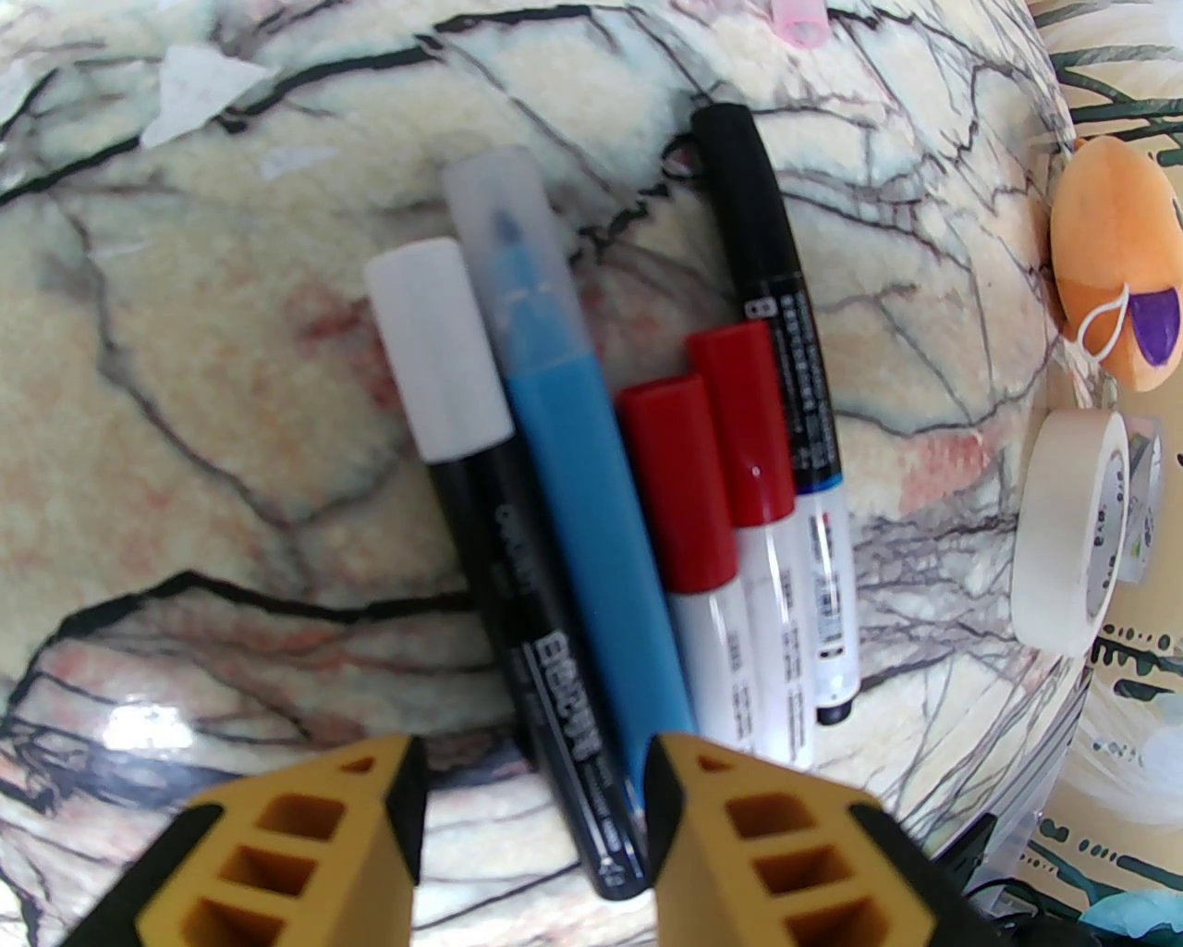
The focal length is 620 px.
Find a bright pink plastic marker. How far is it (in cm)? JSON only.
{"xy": [798, 21], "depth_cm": 11.9}
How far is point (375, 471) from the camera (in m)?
0.097
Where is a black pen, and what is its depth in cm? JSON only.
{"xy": [469, 445], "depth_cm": 8.9}
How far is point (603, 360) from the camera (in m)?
0.111
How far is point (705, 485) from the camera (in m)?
0.104
